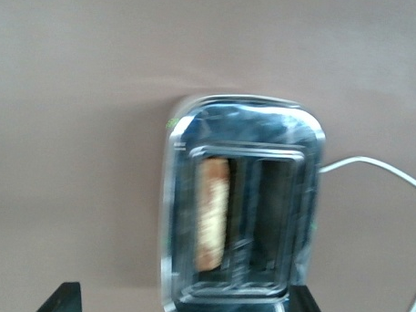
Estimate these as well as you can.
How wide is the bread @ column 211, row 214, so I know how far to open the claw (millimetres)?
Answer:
That'd be about 33 millimetres.
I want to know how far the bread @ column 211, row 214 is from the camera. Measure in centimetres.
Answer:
It's about 35.3 centimetres away.
